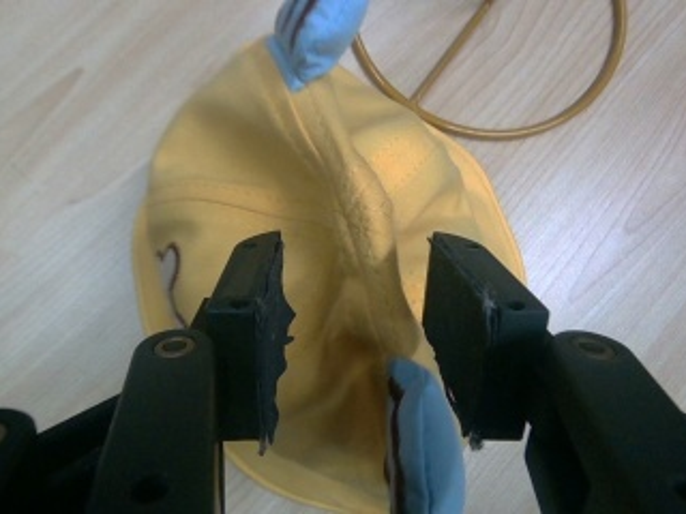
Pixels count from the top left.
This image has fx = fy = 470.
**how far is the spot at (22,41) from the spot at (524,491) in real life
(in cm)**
around 35.6 cm

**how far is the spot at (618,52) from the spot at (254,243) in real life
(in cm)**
around 26.9 cm

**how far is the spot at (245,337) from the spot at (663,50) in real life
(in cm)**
around 31.0 cm

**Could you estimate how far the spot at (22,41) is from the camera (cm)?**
around 24.5 cm

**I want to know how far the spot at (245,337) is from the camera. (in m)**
around 0.075 m

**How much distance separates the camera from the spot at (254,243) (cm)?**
around 9.9 cm

